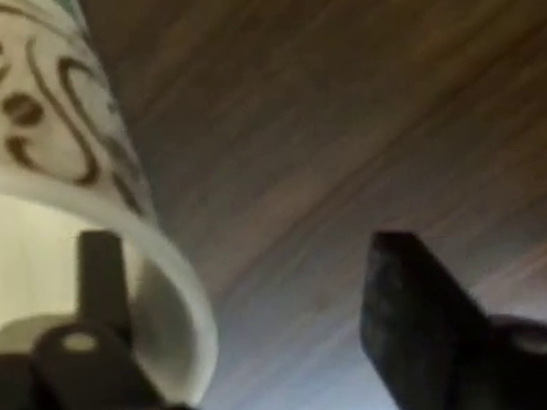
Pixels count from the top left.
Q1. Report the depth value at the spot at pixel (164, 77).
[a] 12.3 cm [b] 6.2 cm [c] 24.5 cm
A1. c

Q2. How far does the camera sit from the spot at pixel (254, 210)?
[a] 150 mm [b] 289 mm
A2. b

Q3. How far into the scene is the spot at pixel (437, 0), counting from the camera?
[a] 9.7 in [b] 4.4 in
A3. a

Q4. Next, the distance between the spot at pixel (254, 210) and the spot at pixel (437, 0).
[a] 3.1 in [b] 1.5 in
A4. a

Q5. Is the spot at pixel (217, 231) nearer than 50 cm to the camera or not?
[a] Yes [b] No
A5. a

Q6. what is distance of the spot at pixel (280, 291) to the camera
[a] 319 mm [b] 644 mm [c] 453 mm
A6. a

